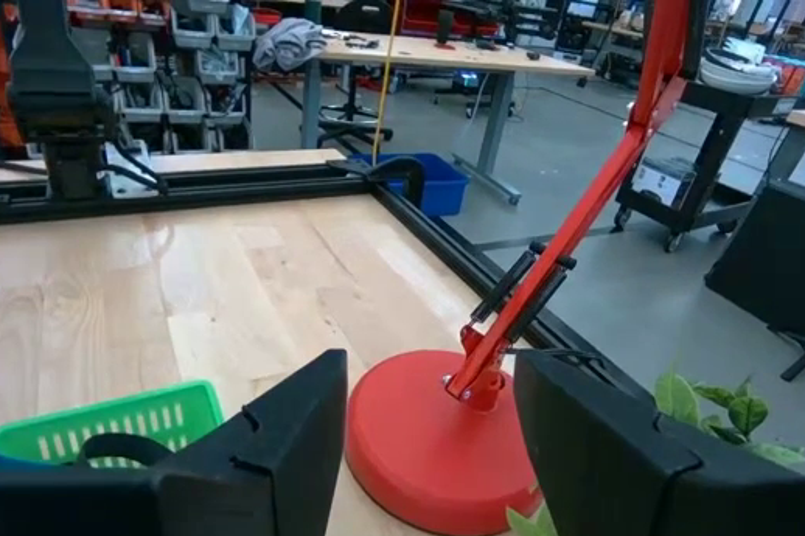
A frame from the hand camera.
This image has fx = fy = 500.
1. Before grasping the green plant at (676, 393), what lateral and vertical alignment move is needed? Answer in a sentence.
Move 4.2 inches to the right and 2.2 inches down.
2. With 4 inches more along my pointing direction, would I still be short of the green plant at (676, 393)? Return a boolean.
False
